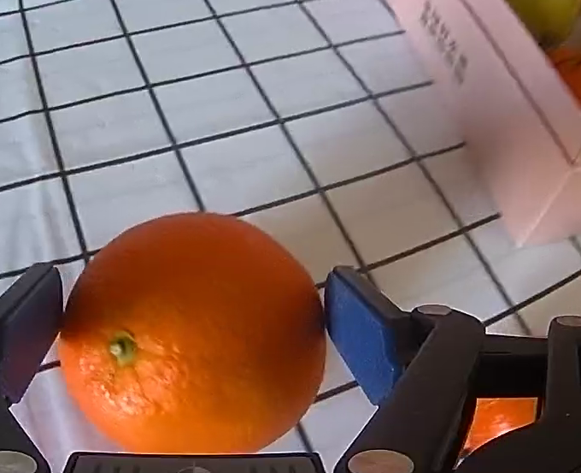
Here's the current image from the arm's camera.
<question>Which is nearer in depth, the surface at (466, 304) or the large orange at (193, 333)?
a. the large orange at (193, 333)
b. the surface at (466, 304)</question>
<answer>a. the large orange at (193, 333)</answer>
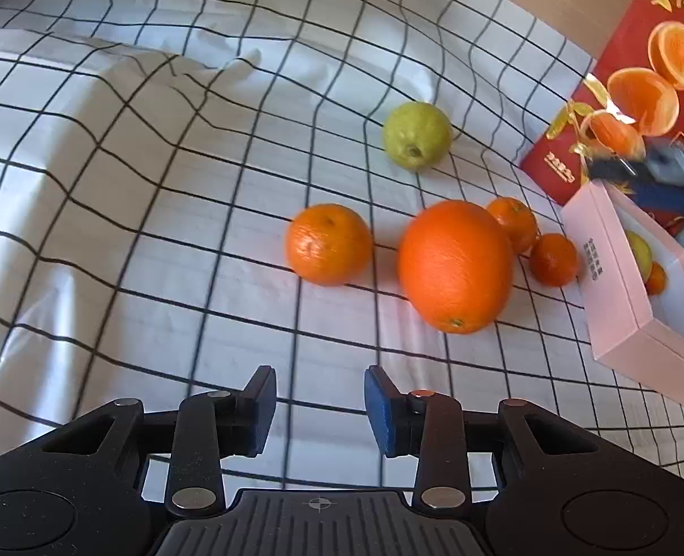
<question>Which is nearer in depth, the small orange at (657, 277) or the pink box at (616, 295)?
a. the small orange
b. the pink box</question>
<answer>b. the pink box</answer>
